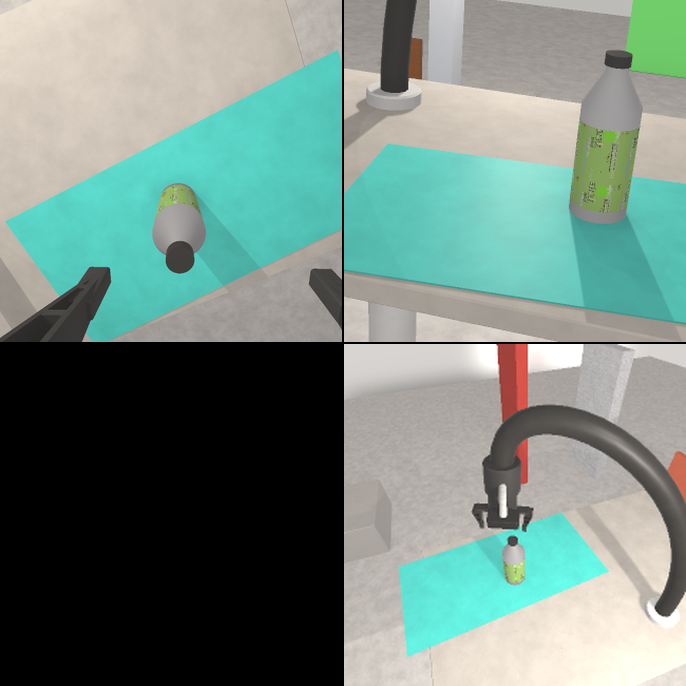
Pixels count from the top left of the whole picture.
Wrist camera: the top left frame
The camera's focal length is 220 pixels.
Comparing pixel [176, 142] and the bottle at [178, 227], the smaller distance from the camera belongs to the bottle at [178, 227].
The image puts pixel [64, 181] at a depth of 42.2 centimetres.
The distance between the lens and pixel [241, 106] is 38.7 centimetres.
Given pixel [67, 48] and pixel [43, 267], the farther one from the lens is pixel [43, 267].
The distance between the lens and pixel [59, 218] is 43.3 centimetres.
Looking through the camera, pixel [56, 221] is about 43.5 centimetres away.
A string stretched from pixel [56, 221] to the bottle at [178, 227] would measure 28.5 centimetres.
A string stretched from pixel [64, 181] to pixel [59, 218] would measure 7.1 centimetres.
